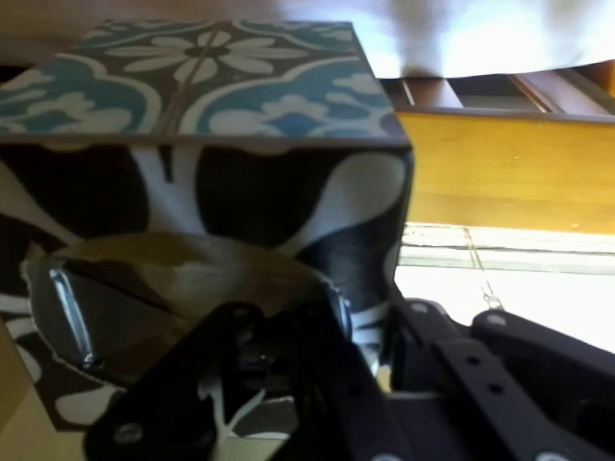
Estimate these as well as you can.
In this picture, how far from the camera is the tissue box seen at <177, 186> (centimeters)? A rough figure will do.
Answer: That's 10 centimetres.
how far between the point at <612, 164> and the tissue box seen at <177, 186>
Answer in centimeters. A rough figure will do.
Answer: Estimated: 23 centimetres.
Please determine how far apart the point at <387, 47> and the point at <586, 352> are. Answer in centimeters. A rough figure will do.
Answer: Around 28 centimetres, point to point.
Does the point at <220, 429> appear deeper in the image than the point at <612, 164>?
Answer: nope
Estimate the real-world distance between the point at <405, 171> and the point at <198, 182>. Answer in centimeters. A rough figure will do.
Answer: 5 centimetres
